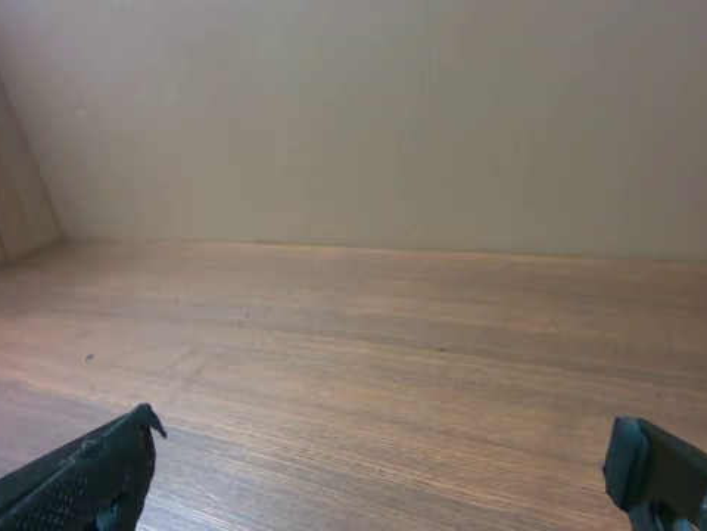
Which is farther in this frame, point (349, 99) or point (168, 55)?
point (168, 55)

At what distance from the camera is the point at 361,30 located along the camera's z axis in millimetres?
586

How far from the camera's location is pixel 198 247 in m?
0.838

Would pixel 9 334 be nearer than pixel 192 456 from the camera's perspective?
No

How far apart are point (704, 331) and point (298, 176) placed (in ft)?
1.782

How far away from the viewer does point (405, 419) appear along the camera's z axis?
1.223 ft

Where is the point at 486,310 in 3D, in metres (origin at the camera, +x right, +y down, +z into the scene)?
(0.143, 0.048, 0.501)

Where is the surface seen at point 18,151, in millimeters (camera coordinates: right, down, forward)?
(-638, -218, 955)

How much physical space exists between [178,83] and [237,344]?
1.473 feet

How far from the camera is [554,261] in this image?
0.576 metres

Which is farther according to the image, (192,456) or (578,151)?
(578,151)

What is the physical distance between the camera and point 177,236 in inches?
35.20

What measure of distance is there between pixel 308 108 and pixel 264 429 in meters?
0.444

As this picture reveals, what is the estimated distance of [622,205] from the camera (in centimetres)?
53.6

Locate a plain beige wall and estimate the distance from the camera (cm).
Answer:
(436, 120), 59.2 cm

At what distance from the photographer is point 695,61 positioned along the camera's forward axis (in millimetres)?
449

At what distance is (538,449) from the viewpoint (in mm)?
322

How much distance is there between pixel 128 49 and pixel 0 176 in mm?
389
